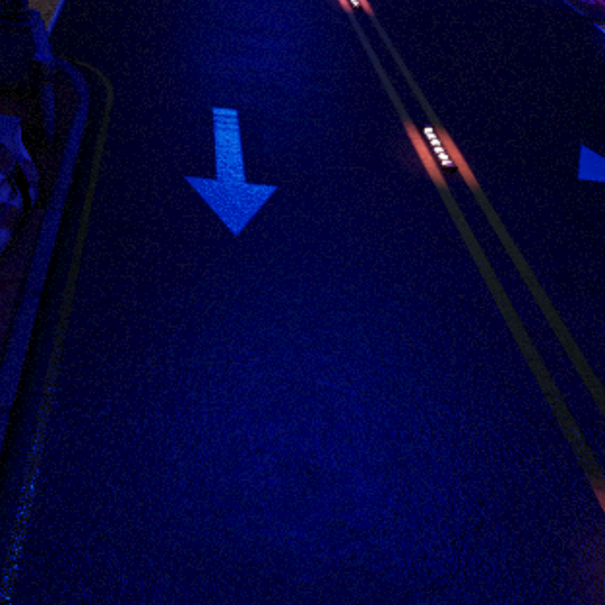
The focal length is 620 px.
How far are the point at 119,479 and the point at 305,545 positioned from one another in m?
1.38

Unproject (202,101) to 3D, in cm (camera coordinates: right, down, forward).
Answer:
(-148, -292, 878)

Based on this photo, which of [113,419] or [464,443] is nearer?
[113,419]

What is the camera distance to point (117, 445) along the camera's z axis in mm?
4536

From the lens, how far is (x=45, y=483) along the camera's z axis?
4.16m

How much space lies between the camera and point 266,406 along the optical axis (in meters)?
5.19

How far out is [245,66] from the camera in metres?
9.98

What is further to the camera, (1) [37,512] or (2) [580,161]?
(2) [580,161]

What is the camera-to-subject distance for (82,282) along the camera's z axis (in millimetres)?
5623

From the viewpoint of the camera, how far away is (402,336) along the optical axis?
6.23 m

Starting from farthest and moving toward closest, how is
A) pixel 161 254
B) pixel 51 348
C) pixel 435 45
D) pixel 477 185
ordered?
1. pixel 435 45
2. pixel 477 185
3. pixel 161 254
4. pixel 51 348

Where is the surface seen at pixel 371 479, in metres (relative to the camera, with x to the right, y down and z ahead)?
(0.48, 1.34, 4.97)

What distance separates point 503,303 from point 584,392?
1.17 metres

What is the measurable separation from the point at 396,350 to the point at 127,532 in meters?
3.04

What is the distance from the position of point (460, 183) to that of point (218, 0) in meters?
6.62

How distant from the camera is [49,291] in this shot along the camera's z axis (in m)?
5.42

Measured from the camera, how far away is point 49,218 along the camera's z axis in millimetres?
5862

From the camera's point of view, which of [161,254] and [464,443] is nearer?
[464,443]

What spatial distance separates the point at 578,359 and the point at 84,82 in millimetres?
6774

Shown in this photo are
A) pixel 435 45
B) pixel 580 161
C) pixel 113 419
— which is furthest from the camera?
pixel 435 45

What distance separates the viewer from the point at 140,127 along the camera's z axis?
25.9ft

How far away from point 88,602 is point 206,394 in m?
1.83

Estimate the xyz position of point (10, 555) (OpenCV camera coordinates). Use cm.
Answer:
(-188, 162, 376)
